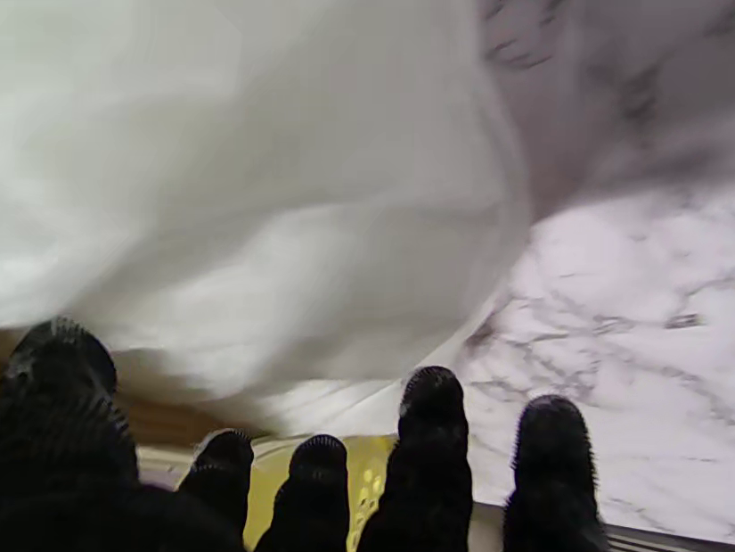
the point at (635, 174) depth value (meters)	0.176
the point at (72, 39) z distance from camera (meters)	0.126
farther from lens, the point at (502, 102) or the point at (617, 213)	point at (617, 213)
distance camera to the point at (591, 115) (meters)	0.164
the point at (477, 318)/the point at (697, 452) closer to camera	point at (477, 318)
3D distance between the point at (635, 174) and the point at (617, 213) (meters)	0.018
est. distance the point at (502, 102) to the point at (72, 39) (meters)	0.128
